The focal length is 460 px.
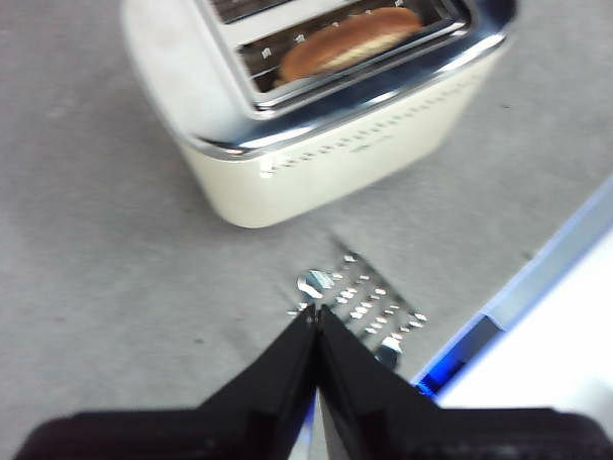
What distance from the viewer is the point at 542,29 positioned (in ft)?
1.687

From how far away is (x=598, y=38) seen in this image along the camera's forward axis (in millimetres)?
514

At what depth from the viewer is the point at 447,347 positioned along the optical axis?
41.7 centimetres

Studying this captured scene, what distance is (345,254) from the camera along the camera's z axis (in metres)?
0.437

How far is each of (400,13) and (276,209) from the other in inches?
6.90

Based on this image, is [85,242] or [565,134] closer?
[85,242]

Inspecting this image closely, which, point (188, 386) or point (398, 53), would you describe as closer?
point (398, 53)

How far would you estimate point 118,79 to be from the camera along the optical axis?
47.9 cm

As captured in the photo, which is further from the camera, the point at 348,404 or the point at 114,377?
the point at 114,377

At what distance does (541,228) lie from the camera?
450 mm

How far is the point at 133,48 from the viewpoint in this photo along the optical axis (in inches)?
11.25

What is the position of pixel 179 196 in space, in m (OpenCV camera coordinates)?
(-0.123, -0.032, 0.447)

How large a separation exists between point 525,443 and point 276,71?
10.56 inches

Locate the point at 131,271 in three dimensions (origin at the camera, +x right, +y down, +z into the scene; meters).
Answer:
(-0.160, 0.038, 0.426)

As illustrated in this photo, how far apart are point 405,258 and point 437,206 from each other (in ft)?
0.208

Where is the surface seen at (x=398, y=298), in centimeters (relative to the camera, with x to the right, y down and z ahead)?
(8.6, 6.4, 42.7)

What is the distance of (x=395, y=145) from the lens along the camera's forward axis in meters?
0.367

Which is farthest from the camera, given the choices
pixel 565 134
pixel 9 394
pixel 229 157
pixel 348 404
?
pixel 565 134

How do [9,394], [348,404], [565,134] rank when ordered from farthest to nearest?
[565,134] → [9,394] → [348,404]

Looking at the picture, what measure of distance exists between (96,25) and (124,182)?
0.185m

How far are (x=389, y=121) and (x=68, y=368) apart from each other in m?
0.336

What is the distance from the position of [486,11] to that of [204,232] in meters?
0.294

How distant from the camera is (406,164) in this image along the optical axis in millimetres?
441
